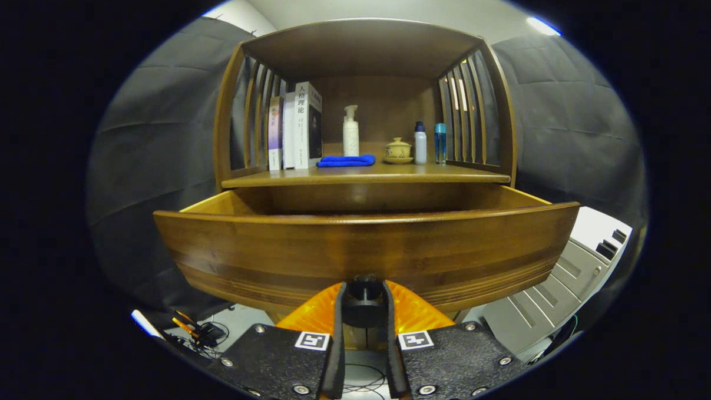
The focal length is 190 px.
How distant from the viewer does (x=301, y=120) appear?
16.67 inches

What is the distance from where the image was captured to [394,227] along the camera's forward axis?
13.3 centimetres

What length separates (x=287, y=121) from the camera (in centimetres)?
43.3

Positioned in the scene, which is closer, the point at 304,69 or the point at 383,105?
the point at 304,69

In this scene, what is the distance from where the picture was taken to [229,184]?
0.294 meters

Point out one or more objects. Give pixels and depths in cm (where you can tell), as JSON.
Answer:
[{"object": "folded blue cloth", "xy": [346, 160], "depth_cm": 47.5}, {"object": "wooden drawer", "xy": [364, 245], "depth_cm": 13.8}, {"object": "white pump bottle", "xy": [350, 132], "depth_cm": 49.3}, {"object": "grey case", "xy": [564, 278]}, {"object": "lidded tea bowl", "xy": [398, 151], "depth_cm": 48.9}]

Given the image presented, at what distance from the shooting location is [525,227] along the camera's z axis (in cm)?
12.7

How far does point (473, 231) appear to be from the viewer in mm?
131

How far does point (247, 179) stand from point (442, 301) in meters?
0.357

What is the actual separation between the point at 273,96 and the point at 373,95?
12.60 inches

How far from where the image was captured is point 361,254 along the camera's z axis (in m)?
0.141

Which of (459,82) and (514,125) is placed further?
(459,82)

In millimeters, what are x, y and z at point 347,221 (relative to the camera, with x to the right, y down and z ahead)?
(-6, 17, 133)

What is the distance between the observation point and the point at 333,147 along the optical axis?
61.4 cm

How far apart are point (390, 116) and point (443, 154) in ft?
0.737

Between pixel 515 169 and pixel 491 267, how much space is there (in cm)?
22.7

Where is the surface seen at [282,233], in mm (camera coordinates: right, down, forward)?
(-56, 29, 139)

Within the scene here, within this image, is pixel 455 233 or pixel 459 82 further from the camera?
pixel 459 82
